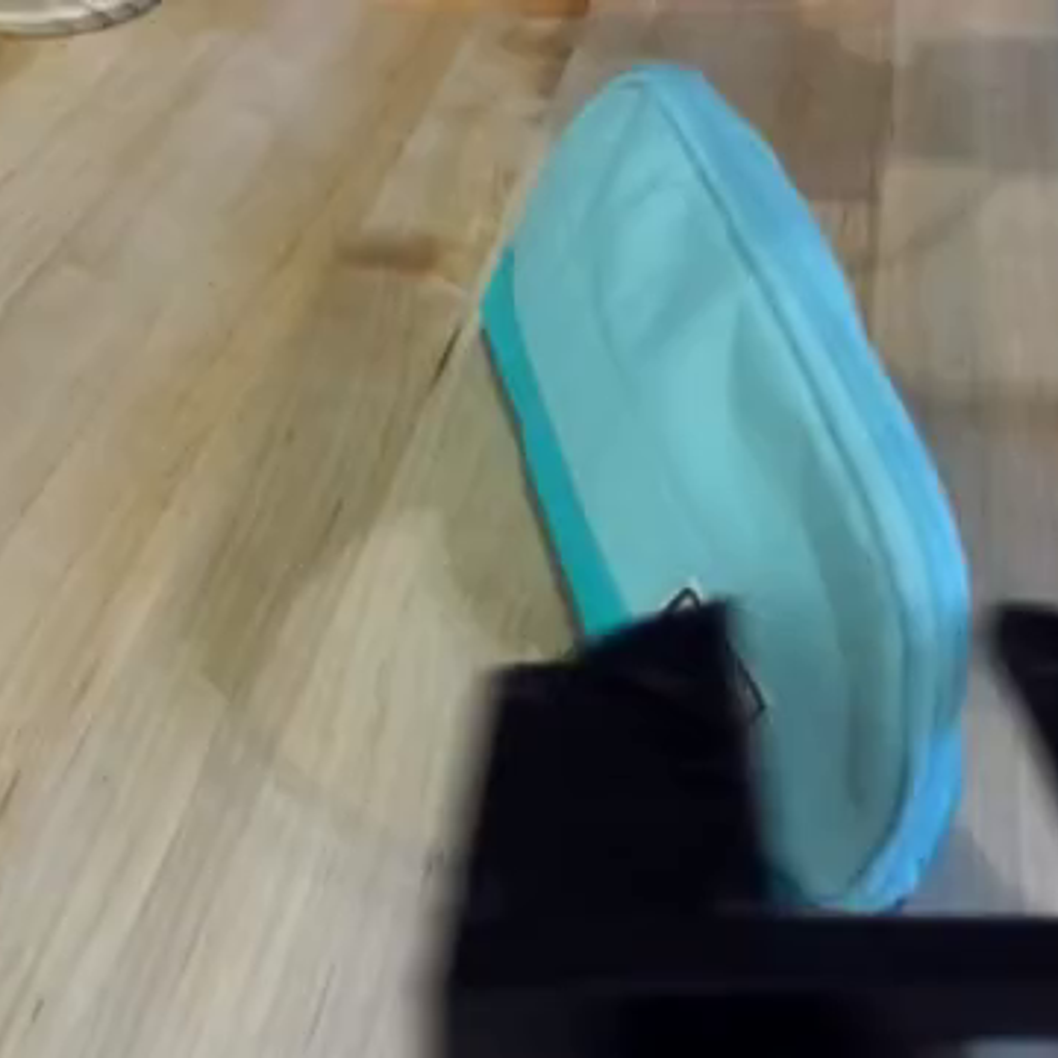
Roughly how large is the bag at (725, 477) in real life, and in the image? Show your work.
True size ≈ 20.5 cm
Edge pixels: (563, 136), (916, 879)
Apparent size = √((916 − 563)² + (879 − 136)²) = 823 px
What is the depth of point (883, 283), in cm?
38.7
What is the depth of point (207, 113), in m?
0.41
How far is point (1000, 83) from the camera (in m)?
0.48
